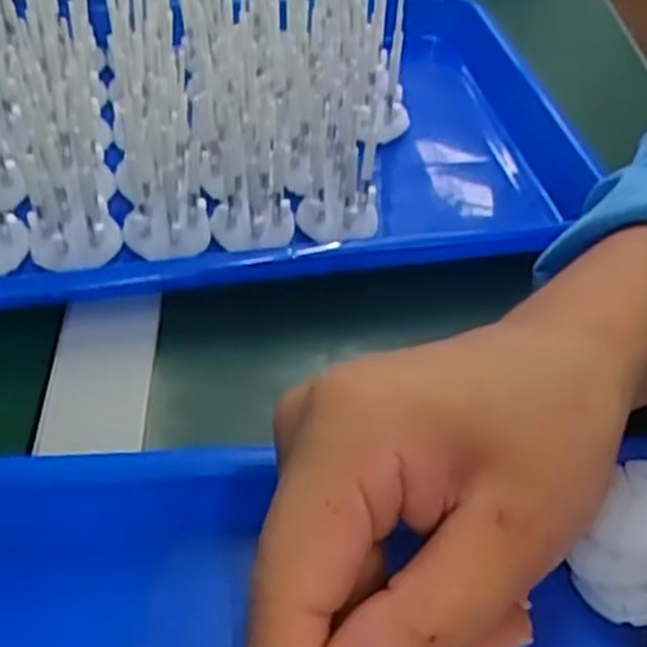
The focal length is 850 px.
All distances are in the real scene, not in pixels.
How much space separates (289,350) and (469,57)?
28.8 centimetres

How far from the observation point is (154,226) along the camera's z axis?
1.289ft

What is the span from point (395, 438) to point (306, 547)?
1.20 inches

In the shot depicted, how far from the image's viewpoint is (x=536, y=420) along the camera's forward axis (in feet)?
0.678

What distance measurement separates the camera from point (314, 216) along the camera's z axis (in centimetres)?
39.7

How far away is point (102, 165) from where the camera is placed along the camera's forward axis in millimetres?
417

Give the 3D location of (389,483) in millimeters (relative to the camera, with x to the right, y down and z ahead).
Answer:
(15, 36, 189)

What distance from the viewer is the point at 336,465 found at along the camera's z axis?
186 millimetres

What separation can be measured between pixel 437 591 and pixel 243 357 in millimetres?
193

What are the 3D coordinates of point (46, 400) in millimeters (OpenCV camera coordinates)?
(-114, 32, 358)

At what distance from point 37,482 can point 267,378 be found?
10.6 cm

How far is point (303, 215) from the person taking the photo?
1.317ft

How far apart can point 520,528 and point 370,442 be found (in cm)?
4.1

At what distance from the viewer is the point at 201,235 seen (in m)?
0.393

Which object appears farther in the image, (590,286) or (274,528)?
(590,286)

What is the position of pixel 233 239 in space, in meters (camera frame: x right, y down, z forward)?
(-0.041, -0.039, 0.395)

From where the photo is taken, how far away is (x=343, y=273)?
394mm

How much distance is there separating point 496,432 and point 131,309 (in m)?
0.215

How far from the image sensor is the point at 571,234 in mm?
315
